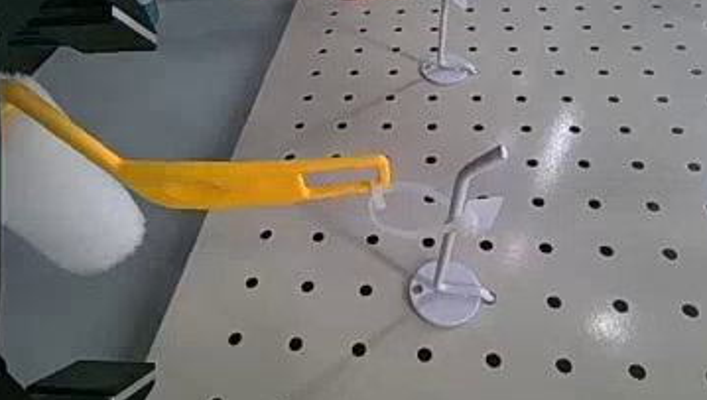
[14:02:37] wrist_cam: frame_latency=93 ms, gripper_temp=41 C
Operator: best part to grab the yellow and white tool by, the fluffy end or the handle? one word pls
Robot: Handle
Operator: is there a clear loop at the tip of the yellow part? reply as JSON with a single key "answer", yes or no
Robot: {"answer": "yes"}
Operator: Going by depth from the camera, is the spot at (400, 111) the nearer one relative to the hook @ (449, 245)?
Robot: No
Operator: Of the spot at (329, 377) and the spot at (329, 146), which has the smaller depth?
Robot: The spot at (329, 377)
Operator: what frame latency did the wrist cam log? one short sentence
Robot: The logged frame latency was 93 ms.
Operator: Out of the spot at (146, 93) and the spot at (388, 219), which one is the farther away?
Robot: The spot at (146, 93)
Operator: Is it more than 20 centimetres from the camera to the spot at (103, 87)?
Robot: Yes
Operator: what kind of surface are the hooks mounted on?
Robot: Light pegboard with round holes
